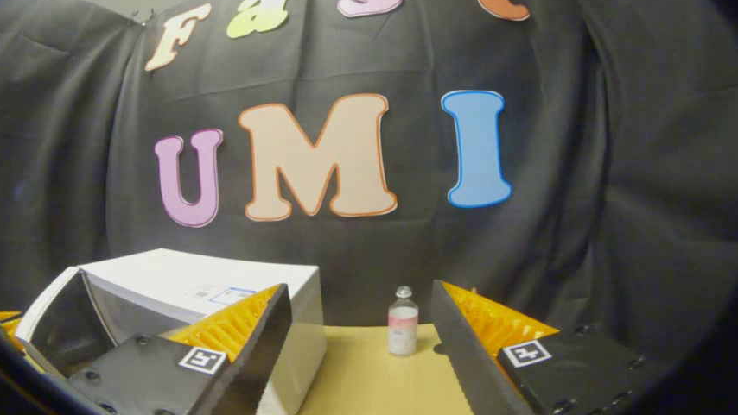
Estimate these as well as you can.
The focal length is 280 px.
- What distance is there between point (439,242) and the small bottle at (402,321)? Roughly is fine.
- 22 centimetres.
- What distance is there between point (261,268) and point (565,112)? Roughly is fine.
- 82 centimetres.
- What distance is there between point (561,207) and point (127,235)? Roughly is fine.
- 138 centimetres.
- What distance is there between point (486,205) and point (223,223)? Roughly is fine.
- 66 centimetres.
